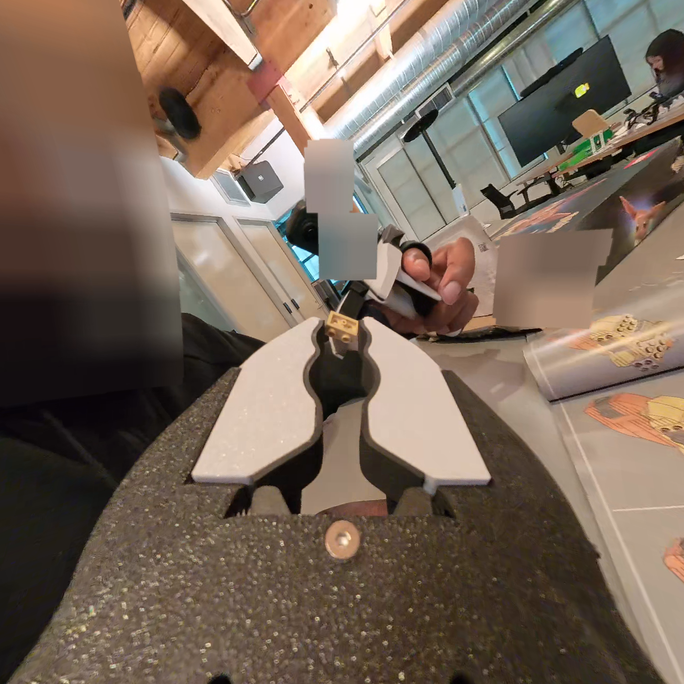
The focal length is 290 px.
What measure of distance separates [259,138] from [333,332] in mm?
5046

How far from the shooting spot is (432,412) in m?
0.08

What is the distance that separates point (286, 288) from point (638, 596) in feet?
13.07

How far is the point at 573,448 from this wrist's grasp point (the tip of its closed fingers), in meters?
0.16

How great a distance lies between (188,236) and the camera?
9.261 ft

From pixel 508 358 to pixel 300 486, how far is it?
29.9cm

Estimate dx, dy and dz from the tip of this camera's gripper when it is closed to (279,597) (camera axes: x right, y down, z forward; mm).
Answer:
(-9, 48, -101)

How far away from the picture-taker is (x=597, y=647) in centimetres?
3.9

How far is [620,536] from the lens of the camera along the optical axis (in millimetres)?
127

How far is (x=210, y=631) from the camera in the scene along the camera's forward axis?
40mm

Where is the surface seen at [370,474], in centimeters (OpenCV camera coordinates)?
(0.7, 3.5, 7.5)

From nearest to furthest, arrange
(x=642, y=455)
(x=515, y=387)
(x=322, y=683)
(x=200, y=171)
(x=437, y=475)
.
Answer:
(x=322, y=683), (x=437, y=475), (x=642, y=455), (x=515, y=387), (x=200, y=171)

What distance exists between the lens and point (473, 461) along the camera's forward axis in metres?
0.07

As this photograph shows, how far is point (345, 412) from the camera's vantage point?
1.423 feet

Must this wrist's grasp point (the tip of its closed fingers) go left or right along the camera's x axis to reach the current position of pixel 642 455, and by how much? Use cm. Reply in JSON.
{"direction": "right", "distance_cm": 15.7}

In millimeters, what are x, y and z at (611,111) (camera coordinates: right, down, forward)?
(3968, -3391, 4226)

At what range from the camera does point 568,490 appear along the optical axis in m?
0.16

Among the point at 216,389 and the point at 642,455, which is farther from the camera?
the point at 642,455

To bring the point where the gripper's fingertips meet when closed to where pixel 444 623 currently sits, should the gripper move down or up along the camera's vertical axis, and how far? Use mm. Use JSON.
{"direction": "down", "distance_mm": 50}

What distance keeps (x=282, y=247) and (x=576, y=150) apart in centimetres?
366.7

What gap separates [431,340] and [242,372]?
432 millimetres

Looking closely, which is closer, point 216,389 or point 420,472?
point 420,472

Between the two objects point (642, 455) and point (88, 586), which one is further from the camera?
point (642, 455)

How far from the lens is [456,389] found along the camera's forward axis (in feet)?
0.29

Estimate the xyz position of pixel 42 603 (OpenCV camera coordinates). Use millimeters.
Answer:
(-183, 160, 176)

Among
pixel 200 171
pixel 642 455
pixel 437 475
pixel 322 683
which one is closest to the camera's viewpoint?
pixel 322 683

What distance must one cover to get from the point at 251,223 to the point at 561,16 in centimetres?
600.0
